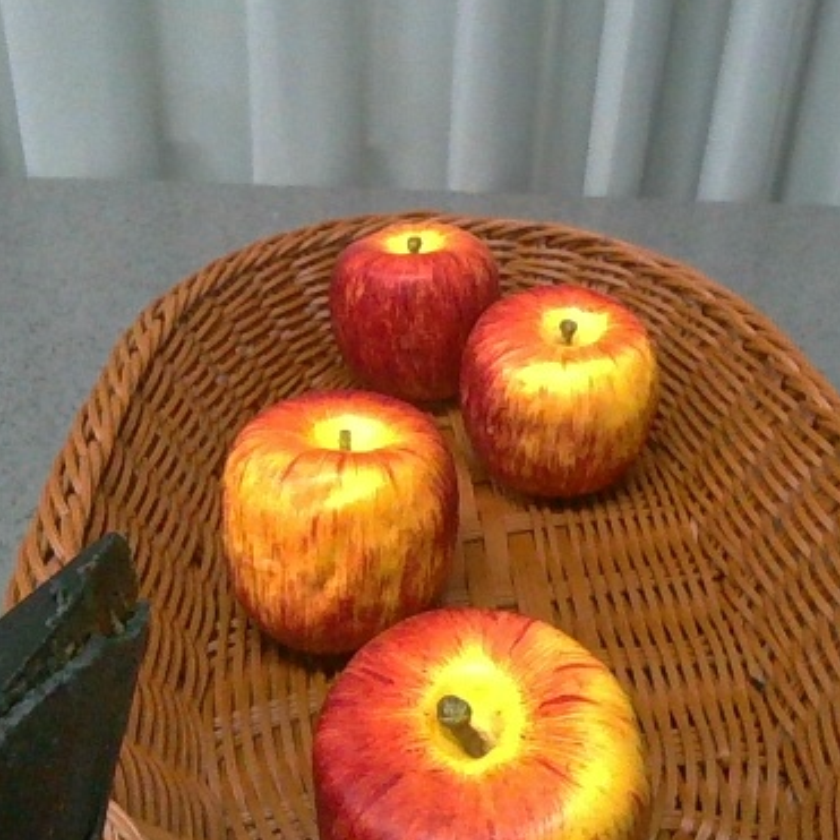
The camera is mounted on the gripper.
- If I wanted my jaws lined up with the apple basket at 725,578, how far would I slide sideways (cm)? Just the number. Count right as positive.
= 9.3
- What forward distance along the gripper's pointing direction separates the fingertips from the round red-streaked apple at 478,746 (cm)? Just the number.
= 3.4
- Up-down offset from the TCP line to the round red-streaked apple at 478,746, per the wrist camera (cm)? Just the number. Positive means up.
= -8.1
- Forward gap along the gripper's pointing direction between gripper tips and the apple basket at 725,578 (cm)? Just the number.
= 14.1
